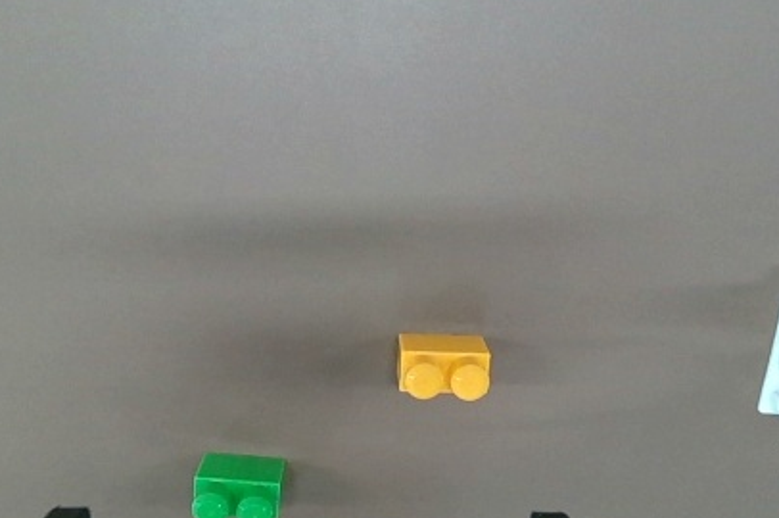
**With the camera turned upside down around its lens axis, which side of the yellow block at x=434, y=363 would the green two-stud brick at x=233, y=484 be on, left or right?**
Right.

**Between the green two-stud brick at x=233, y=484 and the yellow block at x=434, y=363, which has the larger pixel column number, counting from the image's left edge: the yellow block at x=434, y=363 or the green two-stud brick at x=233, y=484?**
The yellow block.

